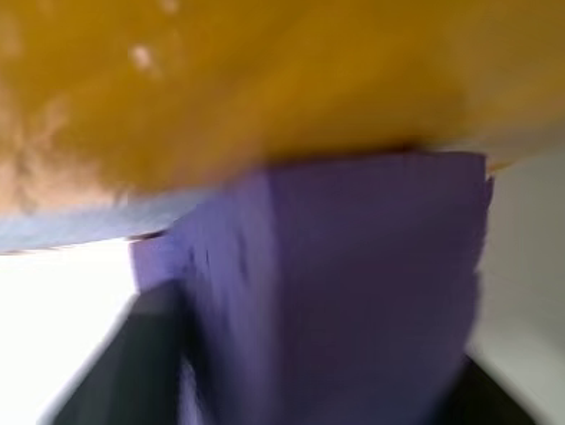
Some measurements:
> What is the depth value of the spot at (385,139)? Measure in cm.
About 6.4 cm
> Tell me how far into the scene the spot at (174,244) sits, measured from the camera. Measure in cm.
About 9.3 cm
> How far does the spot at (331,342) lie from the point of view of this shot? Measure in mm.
About 62 mm
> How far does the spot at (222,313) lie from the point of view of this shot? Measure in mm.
About 71 mm
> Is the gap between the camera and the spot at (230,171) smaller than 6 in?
Yep
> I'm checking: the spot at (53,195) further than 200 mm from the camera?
Nope
